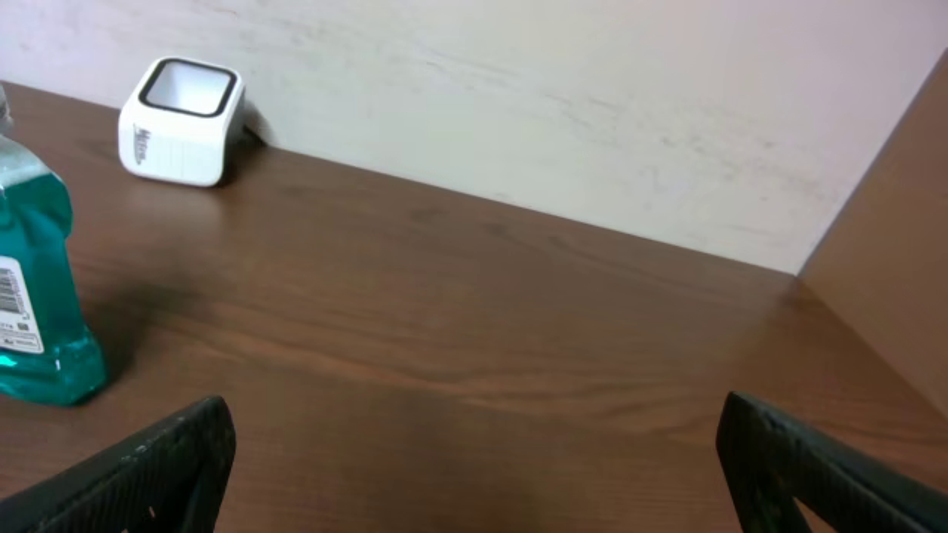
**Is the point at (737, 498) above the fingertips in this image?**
No.

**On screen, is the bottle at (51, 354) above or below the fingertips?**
In the picture, the bottle at (51, 354) is above the fingertips.

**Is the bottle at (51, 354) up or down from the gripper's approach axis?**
Shift down.

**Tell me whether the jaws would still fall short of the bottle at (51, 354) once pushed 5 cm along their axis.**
yes

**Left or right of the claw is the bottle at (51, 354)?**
Left, as far as I can tell.

